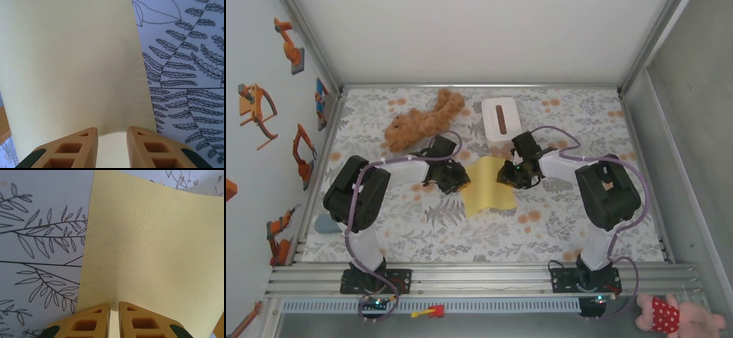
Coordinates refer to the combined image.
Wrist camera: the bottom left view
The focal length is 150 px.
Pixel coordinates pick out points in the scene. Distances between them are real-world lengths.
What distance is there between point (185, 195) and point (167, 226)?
0.066 feet

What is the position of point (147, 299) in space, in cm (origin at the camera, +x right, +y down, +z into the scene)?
(2.7, 3.5, 11.1)

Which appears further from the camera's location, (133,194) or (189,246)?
(189,246)

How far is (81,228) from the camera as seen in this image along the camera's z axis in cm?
6.1

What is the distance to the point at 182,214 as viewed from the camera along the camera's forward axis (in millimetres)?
91

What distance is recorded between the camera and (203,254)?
12.9 cm

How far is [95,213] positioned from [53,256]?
0.081ft

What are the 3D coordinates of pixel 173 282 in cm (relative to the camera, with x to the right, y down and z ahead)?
(5.0, 2.3, 12.0)

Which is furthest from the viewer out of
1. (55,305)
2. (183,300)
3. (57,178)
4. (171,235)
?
(183,300)

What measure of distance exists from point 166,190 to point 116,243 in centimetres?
3.9

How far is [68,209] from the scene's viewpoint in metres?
0.055

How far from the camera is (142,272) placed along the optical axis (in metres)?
0.094

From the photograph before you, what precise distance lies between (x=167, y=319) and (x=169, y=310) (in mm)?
80

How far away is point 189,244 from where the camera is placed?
4.34 inches

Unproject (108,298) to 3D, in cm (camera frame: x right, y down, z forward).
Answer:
(-0.2, 2.6, 8.8)

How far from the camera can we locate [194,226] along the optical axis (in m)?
0.104

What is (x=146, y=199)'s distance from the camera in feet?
0.238

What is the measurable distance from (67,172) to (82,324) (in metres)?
0.066

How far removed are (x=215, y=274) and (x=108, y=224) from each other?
0.164 m

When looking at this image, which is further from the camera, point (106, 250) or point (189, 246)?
point (189, 246)

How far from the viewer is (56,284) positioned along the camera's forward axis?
6.6 cm

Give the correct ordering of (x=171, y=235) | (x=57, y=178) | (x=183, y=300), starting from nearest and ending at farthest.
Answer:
(x=57, y=178) < (x=171, y=235) < (x=183, y=300)

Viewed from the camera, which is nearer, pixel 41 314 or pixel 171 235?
pixel 41 314
